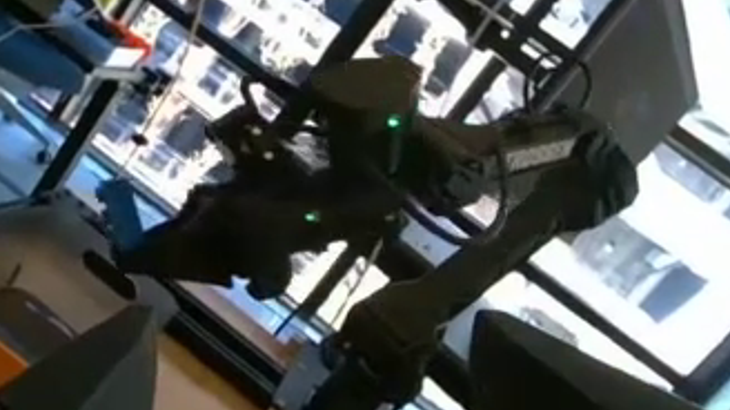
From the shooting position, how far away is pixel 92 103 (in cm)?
221.3

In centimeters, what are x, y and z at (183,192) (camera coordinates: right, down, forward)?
(-90.4, -6.1, 348.3)

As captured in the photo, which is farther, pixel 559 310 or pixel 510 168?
pixel 559 310

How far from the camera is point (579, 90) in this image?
41.27 inches

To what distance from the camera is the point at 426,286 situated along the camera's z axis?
714 mm

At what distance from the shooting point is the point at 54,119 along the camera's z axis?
324.4cm

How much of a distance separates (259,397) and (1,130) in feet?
9.351

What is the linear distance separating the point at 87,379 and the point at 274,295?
388 mm

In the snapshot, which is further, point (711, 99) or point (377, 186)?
point (711, 99)

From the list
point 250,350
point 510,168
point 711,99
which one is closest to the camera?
point 510,168

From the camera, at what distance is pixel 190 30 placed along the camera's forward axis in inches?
136.15

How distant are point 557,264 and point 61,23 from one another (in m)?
2.616

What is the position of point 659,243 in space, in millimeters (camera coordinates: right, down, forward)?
(1370, 187, 3669)

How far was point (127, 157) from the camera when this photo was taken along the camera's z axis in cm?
342.6

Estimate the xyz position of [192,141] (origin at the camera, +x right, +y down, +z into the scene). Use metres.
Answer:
(-0.857, -0.313, 3.476)

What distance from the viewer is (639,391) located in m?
0.082

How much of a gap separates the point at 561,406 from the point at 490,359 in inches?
0.68

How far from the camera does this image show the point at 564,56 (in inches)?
39.73

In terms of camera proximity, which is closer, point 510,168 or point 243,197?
point 243,197

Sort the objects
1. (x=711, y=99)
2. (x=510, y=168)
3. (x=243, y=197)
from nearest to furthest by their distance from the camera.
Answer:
(x=243, y=197)
(x=510, y=168)
(x=711, y=99)

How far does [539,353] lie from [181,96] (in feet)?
11.610

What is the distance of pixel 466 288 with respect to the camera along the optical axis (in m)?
0.709

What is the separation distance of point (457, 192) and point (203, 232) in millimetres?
191
